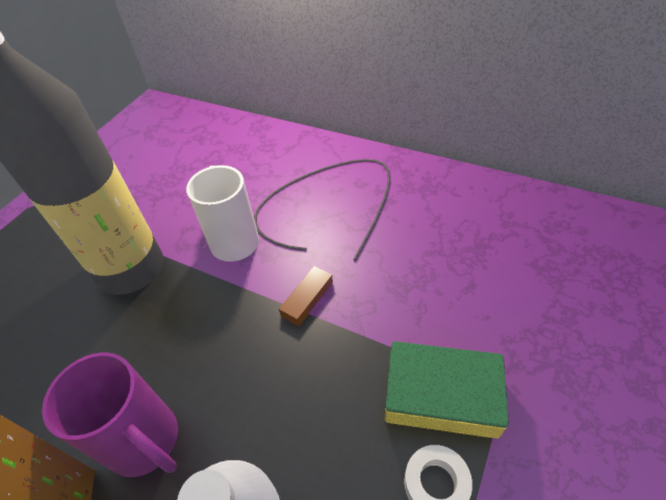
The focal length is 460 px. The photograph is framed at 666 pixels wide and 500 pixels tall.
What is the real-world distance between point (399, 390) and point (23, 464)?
0.308 metres

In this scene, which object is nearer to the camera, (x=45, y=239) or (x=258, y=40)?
(x=45, y=239)

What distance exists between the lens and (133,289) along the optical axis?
0.569 meters

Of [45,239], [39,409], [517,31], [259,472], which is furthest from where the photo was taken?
[45,239]

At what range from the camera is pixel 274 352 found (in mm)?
509

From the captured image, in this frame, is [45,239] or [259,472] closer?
[259,472]

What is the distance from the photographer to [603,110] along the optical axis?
1.856ft

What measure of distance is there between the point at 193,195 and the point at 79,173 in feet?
0.434

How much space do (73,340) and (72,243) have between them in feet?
0.390

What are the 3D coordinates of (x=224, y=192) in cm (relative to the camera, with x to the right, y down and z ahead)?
(-13.8, -7.4, 58.7)

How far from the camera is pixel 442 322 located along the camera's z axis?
522 millimetres

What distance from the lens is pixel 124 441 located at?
1.242ft

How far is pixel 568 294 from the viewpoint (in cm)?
53.7

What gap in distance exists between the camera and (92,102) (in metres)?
2.220

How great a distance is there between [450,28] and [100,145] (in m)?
0.428

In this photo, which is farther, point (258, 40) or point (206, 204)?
point (258, 40)

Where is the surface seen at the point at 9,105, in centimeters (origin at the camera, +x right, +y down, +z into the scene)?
(-26.8, -11.9, 38.2)

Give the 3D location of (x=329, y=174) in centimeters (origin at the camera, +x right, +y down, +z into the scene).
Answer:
(-0.5, -11.3, 69.2)

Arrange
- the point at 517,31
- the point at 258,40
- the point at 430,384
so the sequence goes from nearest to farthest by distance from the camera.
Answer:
the point at 430,384 → the point at 517,31 → the point at 258,40

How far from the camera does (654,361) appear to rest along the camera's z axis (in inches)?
18.86

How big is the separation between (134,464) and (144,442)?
0.070m

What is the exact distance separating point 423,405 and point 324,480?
0.374ft

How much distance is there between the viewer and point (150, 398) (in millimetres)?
403
